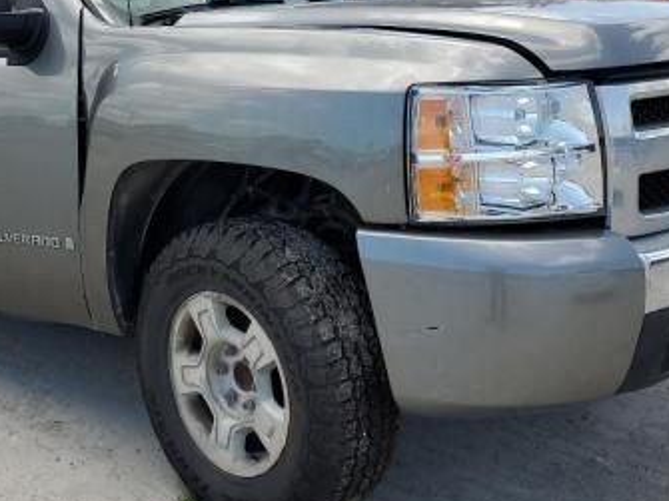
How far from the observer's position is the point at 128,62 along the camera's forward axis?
2.90 m

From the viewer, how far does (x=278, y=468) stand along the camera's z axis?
8.97 feet

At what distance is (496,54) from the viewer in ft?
8.11

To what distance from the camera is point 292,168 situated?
2.57 meters

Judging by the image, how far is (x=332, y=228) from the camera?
2.89m

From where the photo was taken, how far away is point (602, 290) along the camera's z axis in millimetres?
2409

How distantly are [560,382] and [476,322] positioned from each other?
245 mm

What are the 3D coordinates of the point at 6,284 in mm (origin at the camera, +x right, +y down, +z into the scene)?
(-1029, 110, 3347)

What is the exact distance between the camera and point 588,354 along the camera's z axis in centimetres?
246

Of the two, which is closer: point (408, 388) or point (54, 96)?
point (408, 388)

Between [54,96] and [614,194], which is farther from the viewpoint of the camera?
[54,96]

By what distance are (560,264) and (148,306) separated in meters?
1.13

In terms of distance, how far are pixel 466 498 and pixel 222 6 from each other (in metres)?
1.61

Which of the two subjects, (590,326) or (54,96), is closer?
(590,326)

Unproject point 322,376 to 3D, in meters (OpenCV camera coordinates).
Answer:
(-0.03, 0.29, 2.56)

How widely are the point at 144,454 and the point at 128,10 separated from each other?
134 cm

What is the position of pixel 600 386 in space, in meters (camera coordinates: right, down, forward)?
(0.59, 0.30, 2.54)

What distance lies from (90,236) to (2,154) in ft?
1.35

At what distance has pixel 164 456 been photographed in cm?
319

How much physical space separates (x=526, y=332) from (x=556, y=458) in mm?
1168

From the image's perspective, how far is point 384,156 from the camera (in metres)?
2.44
